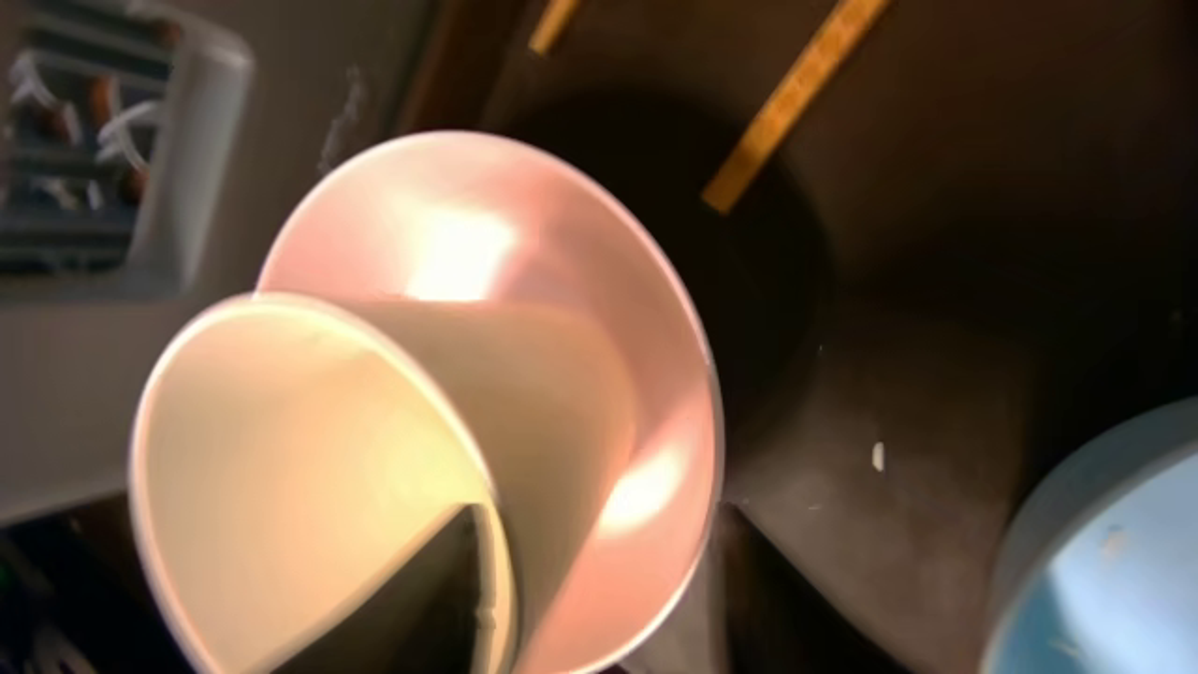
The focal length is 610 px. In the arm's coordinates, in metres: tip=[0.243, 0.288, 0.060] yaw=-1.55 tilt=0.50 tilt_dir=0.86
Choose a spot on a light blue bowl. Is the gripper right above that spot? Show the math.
Light blue bowl: pixel (1095, 571)
Where the gripper would land: (592, 556)
Error right in the picture ≈ 0.087 m
Error up in the picture ≈ -0.019 m
Picture right, in the arm's axes = (cos(yaw), sin(yaw)) = (cos(-1.55), sin(-1.55)) = (0.021, -1.000)
Picture up, in the arm's axes = (-sin(yaw), cos(yaw)) = (1.000, 0.021)
Move = error right × picture right + error up × picture up = 0.087 × (0.021, -1.000) + (-0.019) × (1.000, 0.021) = (-0.017, -0.087) m
Target = tip + move = (0.243, 0.288) + (-0.017, -0.087) = (0.226, 0.201) m
Distance to move = √((-0.017)² + (-0.087)²) = 0.089 m
Lined up (within 0.02 m)? 0.089 ≥ 0.02, so no
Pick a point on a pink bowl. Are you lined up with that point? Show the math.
Pink bowl: pixel (455, 218)
Where the gripper would land: (592, 556)
Error right in the picture ≈ -0.056 m
Error up in the picture ≈ 0.057 m
Picture right, in the arm's axes = (cos(yaw), sin(yaw)) = (cos(-1.55), sin(-1.55)) = (0.021, -1.000)
Picture up, in the arm's axes = (-sin(yaw), cos(yaw)) = (1.000, 0.021)
Move = error right × picture right + error up × picture up = -0.056 × (0.021, -1.000) + 0.057 × (1.000, 0.021) = (0.056, 0.057) m
Target = tip + move = (0.243, 0.288) + (0.056, 0.057) = (0.299, 0.345) m
Distance to move = √(0.056² + 0.057²) = 0.080 m
Lined up (within 0.02 m)? 0.080 ≥ 0.02, so no
